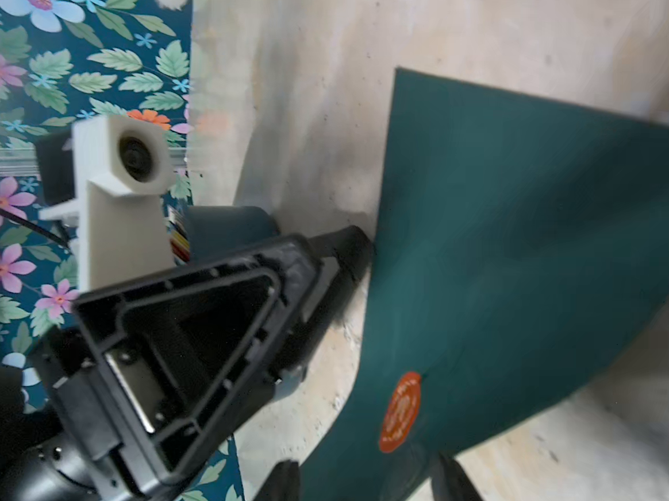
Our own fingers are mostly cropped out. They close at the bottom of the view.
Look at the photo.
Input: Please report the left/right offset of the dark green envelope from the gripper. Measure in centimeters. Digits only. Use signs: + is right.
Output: +4.8
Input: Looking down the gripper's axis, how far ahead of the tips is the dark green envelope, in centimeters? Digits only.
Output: 2.7
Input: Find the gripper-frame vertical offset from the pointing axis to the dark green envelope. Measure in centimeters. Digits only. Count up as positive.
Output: +5.7
